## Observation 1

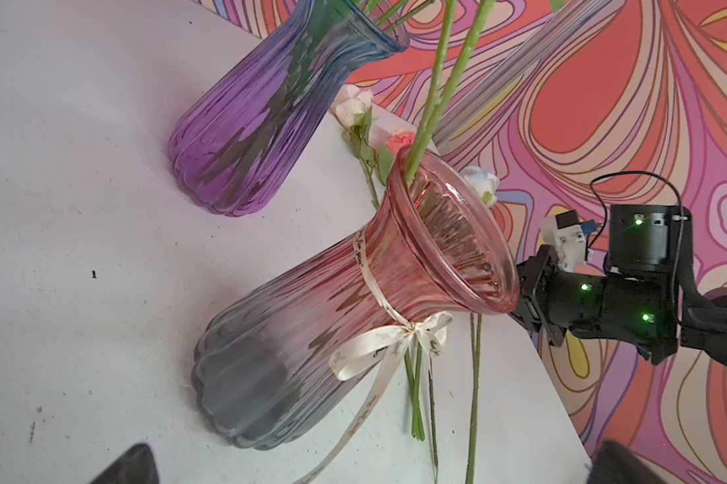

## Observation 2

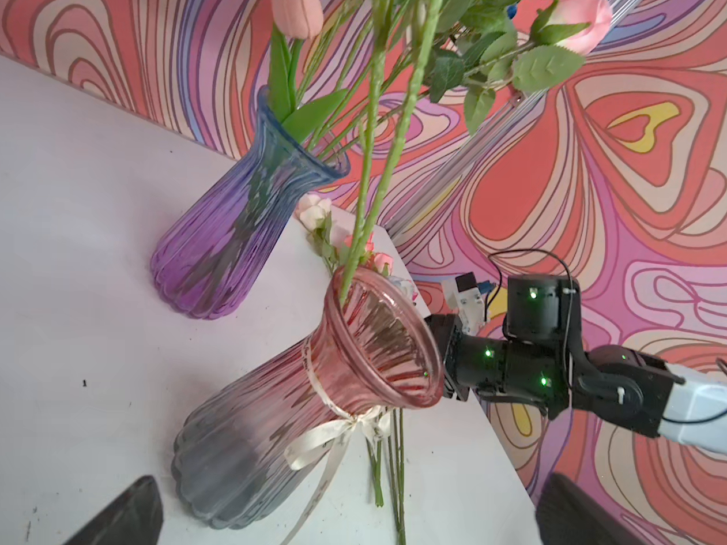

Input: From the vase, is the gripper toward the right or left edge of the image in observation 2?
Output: right
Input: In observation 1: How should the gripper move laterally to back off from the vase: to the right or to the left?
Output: right
